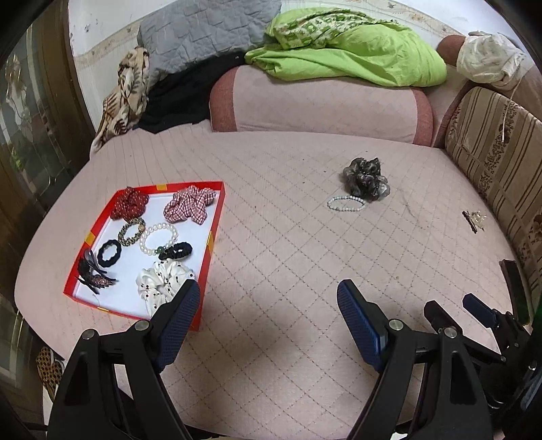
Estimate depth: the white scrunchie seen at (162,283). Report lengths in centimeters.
About 23.3 cm

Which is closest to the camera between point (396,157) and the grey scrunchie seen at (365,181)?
The grey scrunchie seen at (365,181)

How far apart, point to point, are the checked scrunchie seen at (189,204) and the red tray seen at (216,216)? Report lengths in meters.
About 0.053 m

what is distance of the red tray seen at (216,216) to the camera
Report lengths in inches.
About 13.2 in

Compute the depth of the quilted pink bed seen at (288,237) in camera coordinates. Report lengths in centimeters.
About 32.3 cm

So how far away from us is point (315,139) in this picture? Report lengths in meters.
About 0.540 m

